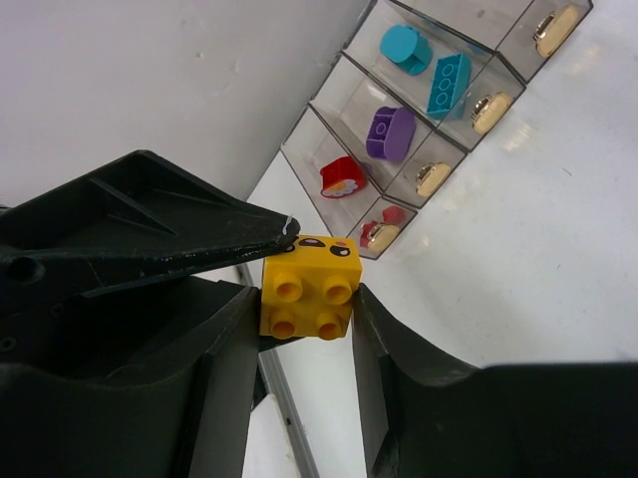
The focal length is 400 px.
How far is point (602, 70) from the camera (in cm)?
32.6
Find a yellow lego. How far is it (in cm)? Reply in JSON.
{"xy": [311, 279], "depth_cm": 12.9}
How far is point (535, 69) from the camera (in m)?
0.364
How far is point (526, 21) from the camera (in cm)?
32.4
